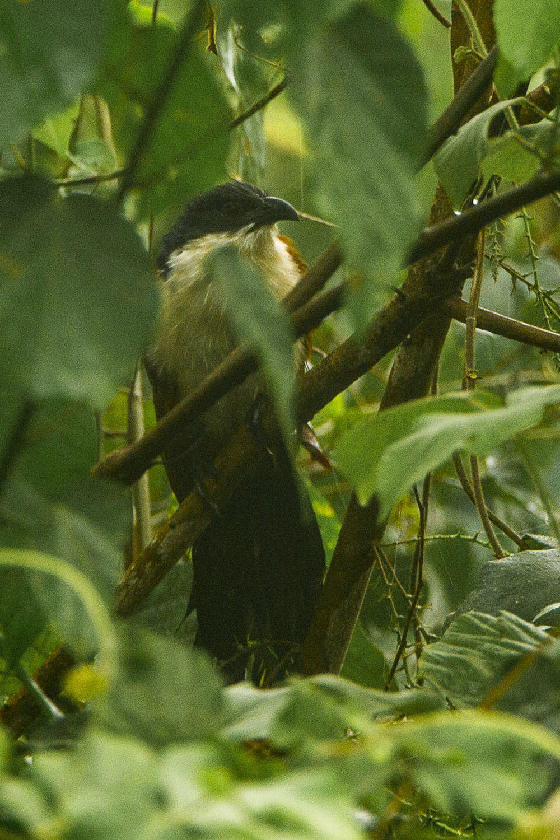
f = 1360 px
please estimate depth for the vine stem at pixel <472, 384>
A rough figure will do. Tell me briefly.
89 cm.
How far would I have to move to get from the vine stem at pixel <472, 384> to the bird at pixel <272, 504> in a straight line? A rough figure will do. Answer in a sentence.
It's about 33 cm.
Which is closer to the camera if you compare the bird at pixel <272, 504> and the surface at <351, 657>? Answer in a sentence.
The closer one is the surface at <351, 657>.
What's the depth of the surface at <375, 190> in this frame? A rough figure will do. Tell me briefly.
57 cm or so.
Tell me which of the surface at <202, 209> and the surface at <113, 357> sits nearer to the lens. Answer in a sentence.
That's the surface at <113, 357>.
Next, the distance between the surface at <202, 209> and the surface at <113, 357>. A rough figure will do. Tell me briefly.
About 72 cm.
If you stretched a string from the surface at <375, 190> straight to the surface at <351, 657>, how long would it be? A rough figure will do. Tell me briefly.
Looks like 46 cm.
